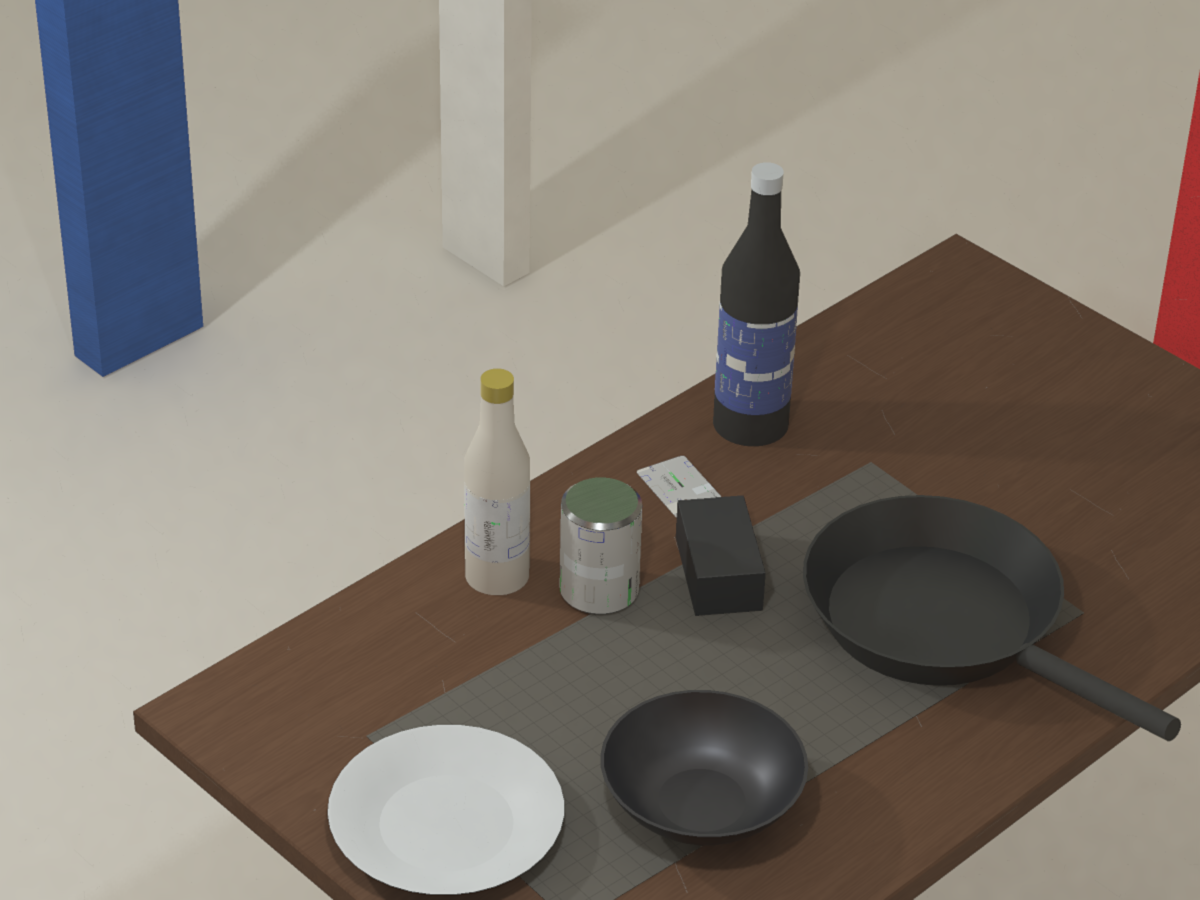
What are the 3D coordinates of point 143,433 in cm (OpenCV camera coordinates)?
(-60.9, -2.2, 397.8)

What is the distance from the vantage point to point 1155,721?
2562mm

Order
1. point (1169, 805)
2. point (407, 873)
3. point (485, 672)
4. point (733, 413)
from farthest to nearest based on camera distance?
point (1169, 805) → point (733, 413) → point (485, 672) → point (407, 873)

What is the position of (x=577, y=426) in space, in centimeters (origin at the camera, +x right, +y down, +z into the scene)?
(-3.0, -3.2, 401.0)

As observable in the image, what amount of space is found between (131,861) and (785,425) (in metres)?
0.956

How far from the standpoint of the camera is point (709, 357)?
162.86 inches

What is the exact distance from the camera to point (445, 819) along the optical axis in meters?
2.544

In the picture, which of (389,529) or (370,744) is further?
(389,529)

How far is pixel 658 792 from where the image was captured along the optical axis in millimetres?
2574

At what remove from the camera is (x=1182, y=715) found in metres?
3.595

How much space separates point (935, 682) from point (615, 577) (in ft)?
1.003

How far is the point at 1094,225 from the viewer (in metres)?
4.411

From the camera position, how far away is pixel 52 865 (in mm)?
3364

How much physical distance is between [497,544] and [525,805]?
0.288 m

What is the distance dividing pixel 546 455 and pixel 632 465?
1033 mm

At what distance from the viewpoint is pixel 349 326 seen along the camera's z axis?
417.5 centimetres

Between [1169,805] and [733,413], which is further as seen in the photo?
[1169,805]
